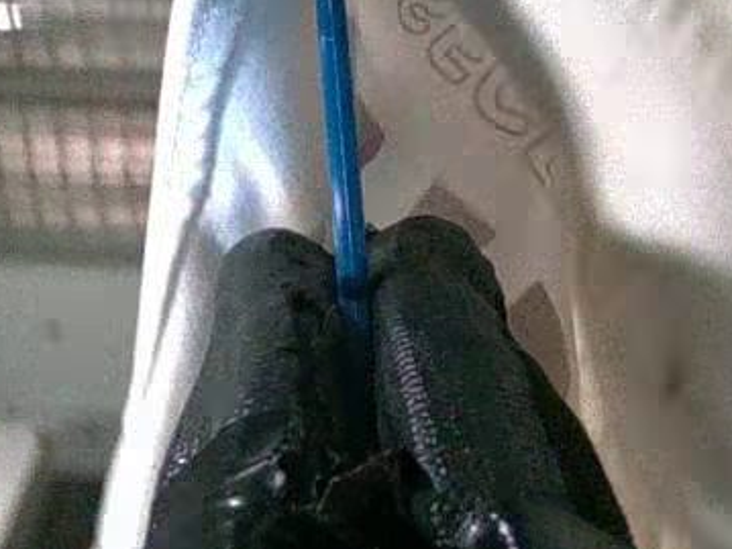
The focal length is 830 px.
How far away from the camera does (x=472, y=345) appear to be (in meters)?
0.071

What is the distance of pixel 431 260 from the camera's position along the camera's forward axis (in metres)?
0.084

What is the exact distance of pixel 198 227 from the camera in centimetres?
11.1

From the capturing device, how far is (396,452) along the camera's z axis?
66 mm

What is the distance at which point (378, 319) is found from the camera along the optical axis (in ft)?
0.259

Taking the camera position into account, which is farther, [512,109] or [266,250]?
[512,109]

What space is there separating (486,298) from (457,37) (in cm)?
6.8

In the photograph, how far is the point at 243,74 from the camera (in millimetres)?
113

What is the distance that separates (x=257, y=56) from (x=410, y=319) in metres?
0.055

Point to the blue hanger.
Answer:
[329, 15]

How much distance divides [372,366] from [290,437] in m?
0.017

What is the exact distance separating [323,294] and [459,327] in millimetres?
15

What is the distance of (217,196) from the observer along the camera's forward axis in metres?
0.111

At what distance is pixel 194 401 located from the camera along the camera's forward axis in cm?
7.1

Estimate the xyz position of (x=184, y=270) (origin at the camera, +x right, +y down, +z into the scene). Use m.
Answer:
(-0.025, -0.001, 0.111)

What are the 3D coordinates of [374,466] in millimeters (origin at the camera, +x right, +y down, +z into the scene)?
(1, 14, 64)
